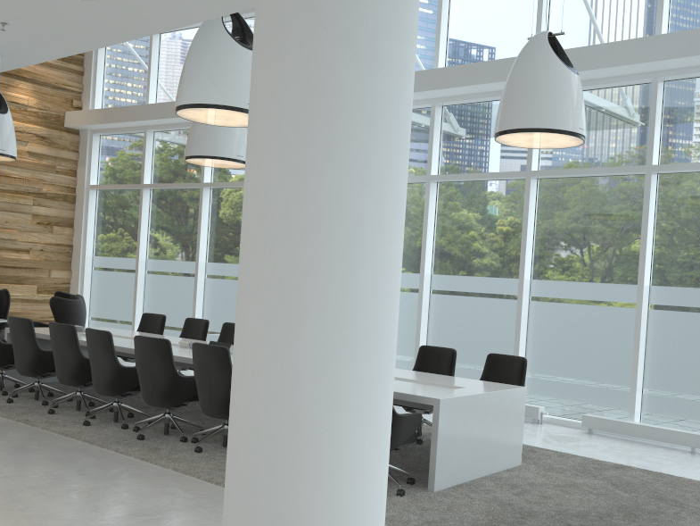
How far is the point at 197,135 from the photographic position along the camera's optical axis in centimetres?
1051

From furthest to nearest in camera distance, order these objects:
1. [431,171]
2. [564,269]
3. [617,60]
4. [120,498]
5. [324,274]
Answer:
[431,171]
[564,269]
[617,60]
[120,498]
[324,274]

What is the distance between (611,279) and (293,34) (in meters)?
7.50

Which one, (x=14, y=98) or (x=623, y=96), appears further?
(x=14, y=98)

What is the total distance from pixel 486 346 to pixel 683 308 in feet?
8.82

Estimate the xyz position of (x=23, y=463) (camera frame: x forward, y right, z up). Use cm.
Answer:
(630, -259, -159)

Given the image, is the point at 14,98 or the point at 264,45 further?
the point at 14,98

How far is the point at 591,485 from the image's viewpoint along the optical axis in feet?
21.6

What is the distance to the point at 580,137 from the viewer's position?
739 cm

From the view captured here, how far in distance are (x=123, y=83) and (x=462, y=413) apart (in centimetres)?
1185

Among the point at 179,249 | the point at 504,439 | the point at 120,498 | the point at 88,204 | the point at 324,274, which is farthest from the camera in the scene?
the point at 88,204

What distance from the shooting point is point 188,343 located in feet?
29.3

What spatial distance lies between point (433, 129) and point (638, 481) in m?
6.01

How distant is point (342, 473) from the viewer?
290 cm

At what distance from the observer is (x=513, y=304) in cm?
1044

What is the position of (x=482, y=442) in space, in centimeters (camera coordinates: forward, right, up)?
(664, 113, -153)

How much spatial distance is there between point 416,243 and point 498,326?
5.92 ft

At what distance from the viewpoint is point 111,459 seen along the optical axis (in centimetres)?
659

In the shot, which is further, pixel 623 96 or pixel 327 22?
pixel 623 96

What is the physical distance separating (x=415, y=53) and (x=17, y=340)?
725 cm

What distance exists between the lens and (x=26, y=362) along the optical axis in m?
8.91

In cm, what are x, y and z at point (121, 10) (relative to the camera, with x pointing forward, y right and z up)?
(477, -134, 148)

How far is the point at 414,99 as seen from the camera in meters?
11.5
